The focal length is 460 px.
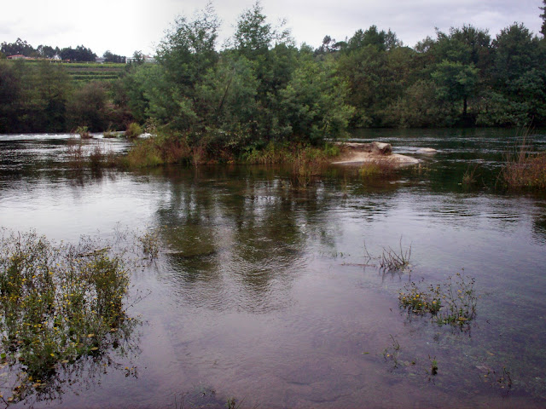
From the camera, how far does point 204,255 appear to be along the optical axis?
916 centimetres

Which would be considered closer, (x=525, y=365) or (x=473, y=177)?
(x=525, y=365)

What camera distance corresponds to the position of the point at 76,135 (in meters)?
59.3

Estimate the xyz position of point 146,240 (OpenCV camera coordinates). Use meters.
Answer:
(-2.65, 0.76, 9.66)

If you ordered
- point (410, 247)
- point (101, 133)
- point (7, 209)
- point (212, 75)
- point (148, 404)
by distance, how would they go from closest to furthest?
point (148, 404) < point (410, 247) < point (7, 209) < point (212, 75) < point (101, 133)

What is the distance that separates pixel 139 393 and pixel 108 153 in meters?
25.2

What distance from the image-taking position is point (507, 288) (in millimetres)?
7434

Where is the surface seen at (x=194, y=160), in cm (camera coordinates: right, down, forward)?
(-435, -245, 2570)

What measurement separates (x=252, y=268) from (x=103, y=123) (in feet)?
235

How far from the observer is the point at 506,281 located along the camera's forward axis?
7738 mm

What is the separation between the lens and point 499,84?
69.5 meters

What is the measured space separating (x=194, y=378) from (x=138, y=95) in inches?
2849

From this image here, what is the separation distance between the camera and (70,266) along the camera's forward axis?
301 inches

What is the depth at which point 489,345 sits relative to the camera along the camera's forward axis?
5.62 metres

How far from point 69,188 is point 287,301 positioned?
14.0 meters

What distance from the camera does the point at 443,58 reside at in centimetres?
7306

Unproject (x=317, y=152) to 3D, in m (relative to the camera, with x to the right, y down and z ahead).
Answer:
(2.70, -3.16, 27.78)

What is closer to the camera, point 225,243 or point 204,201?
point 225,243

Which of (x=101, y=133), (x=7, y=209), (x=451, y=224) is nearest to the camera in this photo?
(x=451, y=224)

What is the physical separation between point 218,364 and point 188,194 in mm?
11515

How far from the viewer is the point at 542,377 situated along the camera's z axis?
495cm

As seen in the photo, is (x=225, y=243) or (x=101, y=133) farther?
(x=101, y=133)

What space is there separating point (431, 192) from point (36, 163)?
22.5 meters
